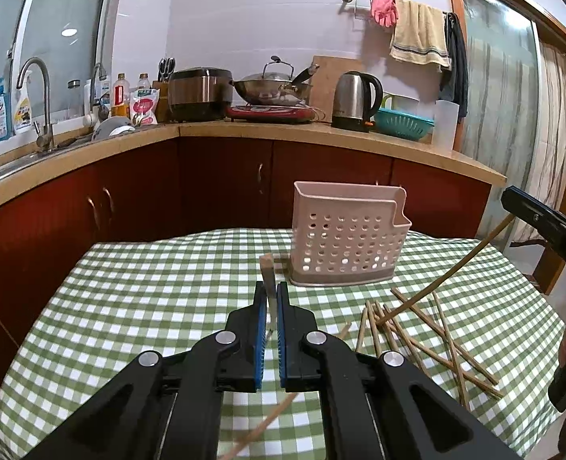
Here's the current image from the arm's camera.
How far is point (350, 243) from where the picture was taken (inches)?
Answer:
Roughly 13.4 in.
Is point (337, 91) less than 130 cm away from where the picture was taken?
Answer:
Yep.
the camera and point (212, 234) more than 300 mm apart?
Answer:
Yep.
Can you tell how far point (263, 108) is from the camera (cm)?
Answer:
Roughly 81.0 cm.
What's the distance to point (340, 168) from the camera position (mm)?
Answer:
Roughly 697 mm.
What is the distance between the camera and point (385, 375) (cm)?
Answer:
Roughly 5.4 cm.
